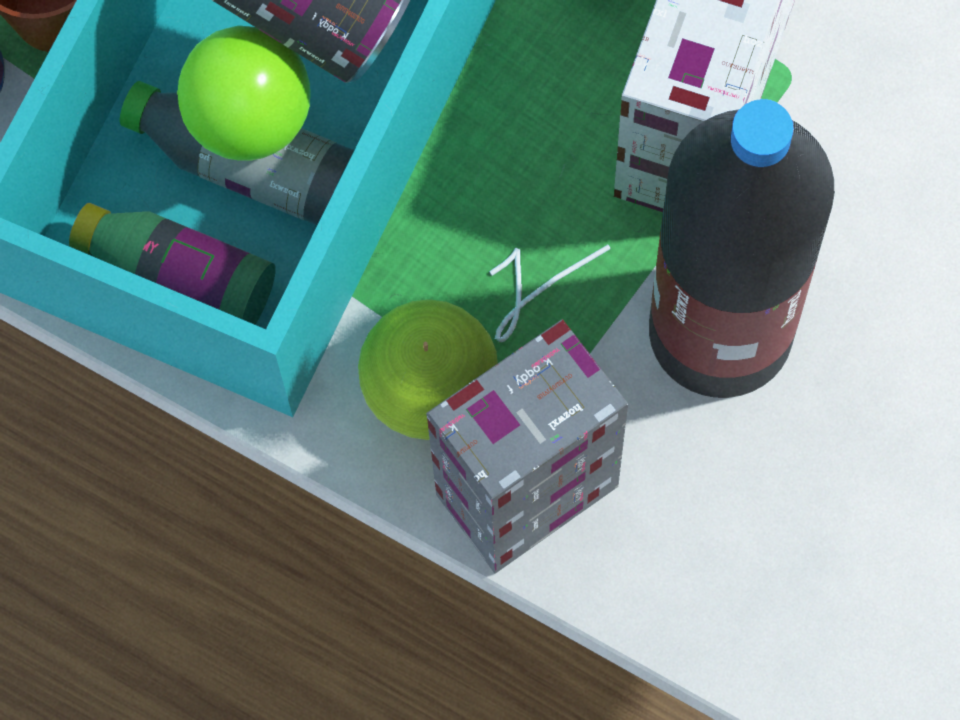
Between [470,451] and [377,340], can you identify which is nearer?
[470,451]

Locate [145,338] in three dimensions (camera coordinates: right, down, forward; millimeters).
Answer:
(-198, -13, 1625)

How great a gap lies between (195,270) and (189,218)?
71 mm

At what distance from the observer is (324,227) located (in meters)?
1.56

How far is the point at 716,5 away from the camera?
1556 millimetres

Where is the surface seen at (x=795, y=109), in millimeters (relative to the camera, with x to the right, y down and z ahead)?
(196, -156, 1705)

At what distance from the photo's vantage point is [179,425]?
2.53 meters

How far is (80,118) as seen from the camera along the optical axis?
5.442ft

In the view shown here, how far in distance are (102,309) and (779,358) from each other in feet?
1.31

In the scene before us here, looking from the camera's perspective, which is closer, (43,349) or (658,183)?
(658,183)

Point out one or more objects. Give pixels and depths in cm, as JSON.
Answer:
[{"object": "bottle", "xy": [177, 259], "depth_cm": 162.5}]

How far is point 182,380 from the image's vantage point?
1656 mm

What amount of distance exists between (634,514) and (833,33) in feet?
1.11

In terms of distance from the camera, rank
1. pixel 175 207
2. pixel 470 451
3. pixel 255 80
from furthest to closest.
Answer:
pixel 175 207
pixel 255 80
pixel 470 451

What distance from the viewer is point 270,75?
1.58 meters

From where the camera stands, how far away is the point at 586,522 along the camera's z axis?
1624mm

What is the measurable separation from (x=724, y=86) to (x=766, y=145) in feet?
0.60

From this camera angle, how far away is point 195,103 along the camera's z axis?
1584 mm
